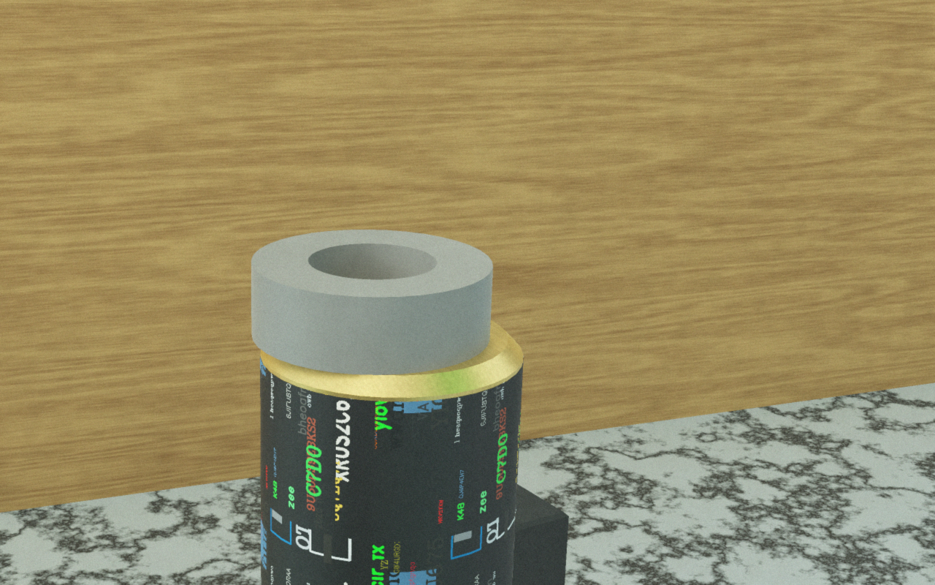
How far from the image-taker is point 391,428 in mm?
358

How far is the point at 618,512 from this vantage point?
3093mm

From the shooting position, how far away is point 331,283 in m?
0.36

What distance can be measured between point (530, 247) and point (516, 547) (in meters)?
1.89

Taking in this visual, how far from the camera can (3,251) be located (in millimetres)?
2850

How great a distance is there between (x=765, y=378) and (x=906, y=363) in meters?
0.42

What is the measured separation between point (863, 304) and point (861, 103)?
1.636ft

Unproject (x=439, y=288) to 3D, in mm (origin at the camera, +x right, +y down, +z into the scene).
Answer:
(-7, -1, 361)

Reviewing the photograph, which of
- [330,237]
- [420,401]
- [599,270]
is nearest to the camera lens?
[420,401]

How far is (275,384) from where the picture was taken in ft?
1.22

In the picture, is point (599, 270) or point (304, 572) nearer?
point (304, 572)

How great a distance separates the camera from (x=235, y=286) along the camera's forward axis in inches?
120.29

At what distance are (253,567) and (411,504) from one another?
2.52 m

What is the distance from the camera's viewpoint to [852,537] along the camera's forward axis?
119.16 inches

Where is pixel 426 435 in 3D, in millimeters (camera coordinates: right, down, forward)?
(-9, 33, 360)

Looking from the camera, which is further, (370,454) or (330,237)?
(330,237)

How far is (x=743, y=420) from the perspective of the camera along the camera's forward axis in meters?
3.60

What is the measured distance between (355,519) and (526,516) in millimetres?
1108

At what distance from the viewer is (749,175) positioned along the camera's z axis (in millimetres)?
3478

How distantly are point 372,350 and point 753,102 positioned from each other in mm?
3169

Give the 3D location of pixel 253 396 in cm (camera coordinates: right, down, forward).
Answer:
(-43.8, 21.3, 314.0)

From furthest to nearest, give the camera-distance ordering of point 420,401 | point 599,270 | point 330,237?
1. point 599,270
2. point 330,237
3. point 420,401

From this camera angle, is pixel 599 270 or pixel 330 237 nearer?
pixel 330 237
